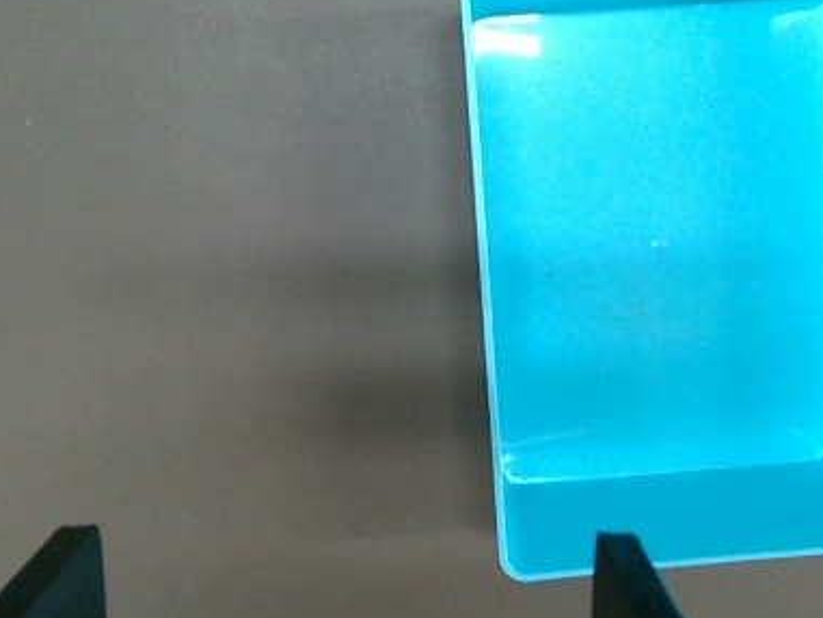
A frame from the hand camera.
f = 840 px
Question: left or right of the jaws: the blue box located at 711,128
Answer: Right.

Question: in the cam frame, jaws up or down toward the blue box located at 711,128
Answer: Up.

Question: How far forward, along the gripper's axis, is the blue box located at 711,128 from the tips of the jaws? Give it in cm.
Answer: Roughly 36.3 cm.

